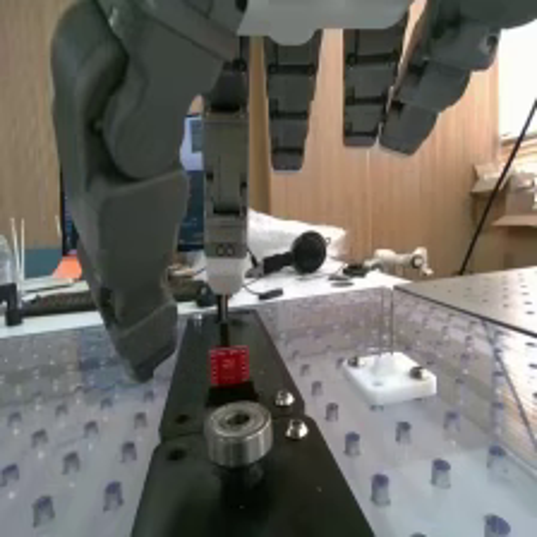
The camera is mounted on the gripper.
Compared with the white screwed block at (389,377), the black plate at (281,461) is, in distance from the camera, closer.
direction to move the black plate at (281,461) to reach the white screwed block at (389,377), left or right: right
The white screwed block at (389,377), compared to the round metal knob, appears on the right side in the image.
